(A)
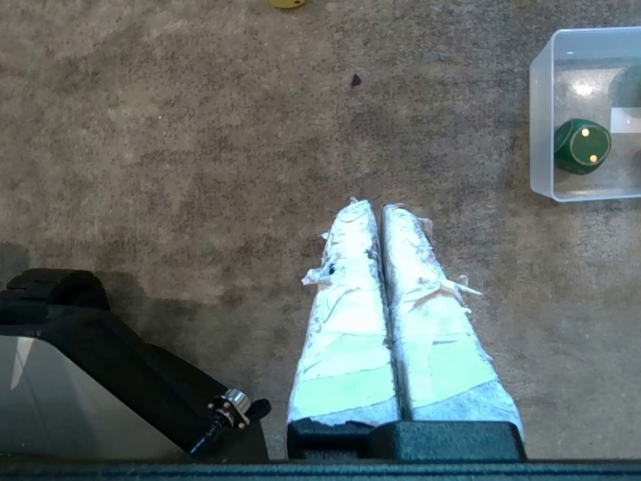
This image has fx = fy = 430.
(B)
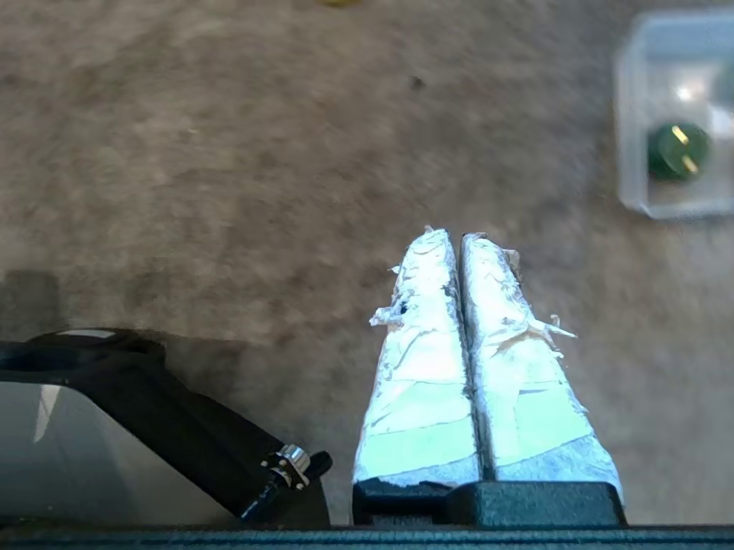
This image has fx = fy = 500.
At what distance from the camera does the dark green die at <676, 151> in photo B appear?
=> The camera is 18.7 inches from the dark green die at <676, 151> in photo B.
